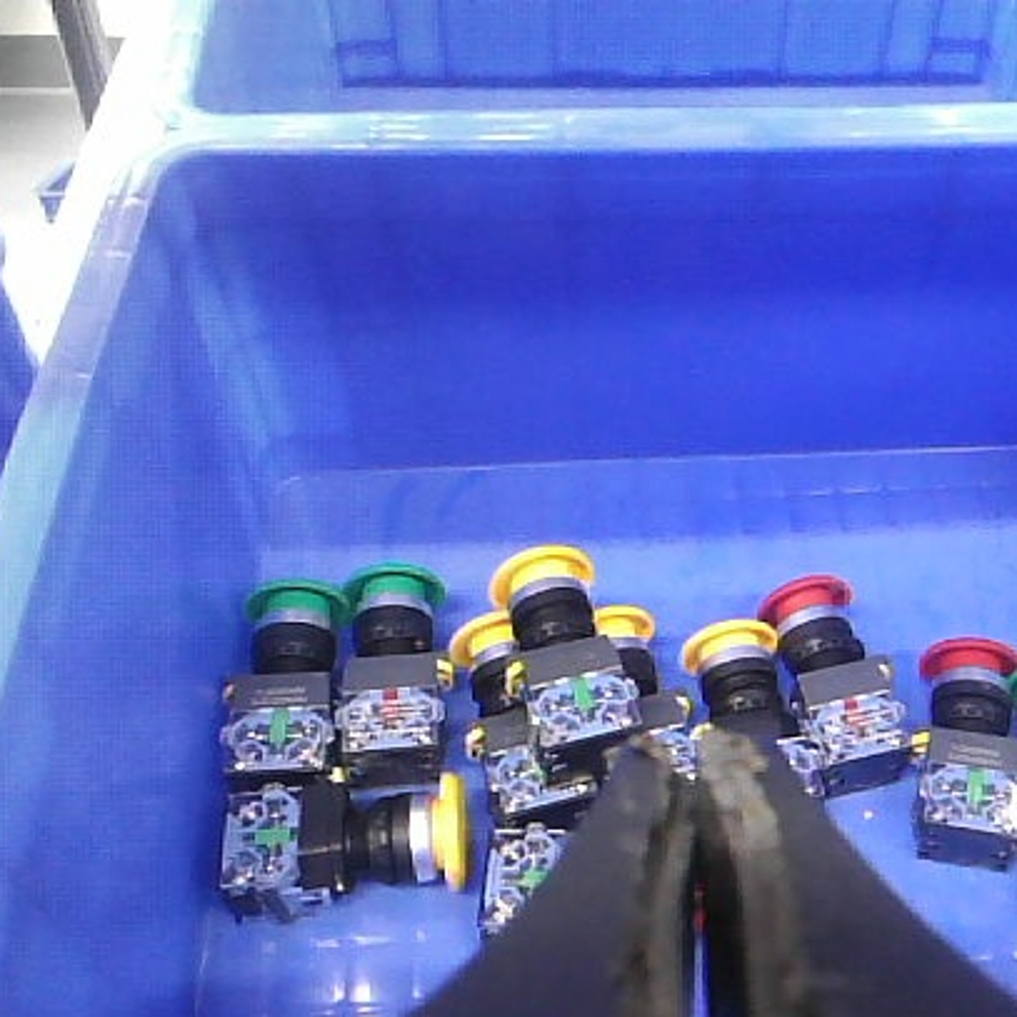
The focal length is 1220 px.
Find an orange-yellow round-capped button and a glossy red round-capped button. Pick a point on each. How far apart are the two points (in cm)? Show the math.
Orange-yellow round-capped button: at (530, 563), depth ~ 43.4 cm
Glossy red round-capped button: at (965, 650), depth ~ 45.2 cm
Gap across the image ~ 16.1 cm
Depth gap = 45.2 - 43.4 = 1.8 cm
Total distance = sqrt(gap across the image**2 + depth gap**2) = sqrt(16.1**2 + 1.8**2) = 16.2 cm
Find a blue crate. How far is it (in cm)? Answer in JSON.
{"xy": [248, 56], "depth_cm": 52.1}
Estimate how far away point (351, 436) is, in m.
0.512
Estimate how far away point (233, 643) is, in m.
0.448
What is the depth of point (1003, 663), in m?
0.452
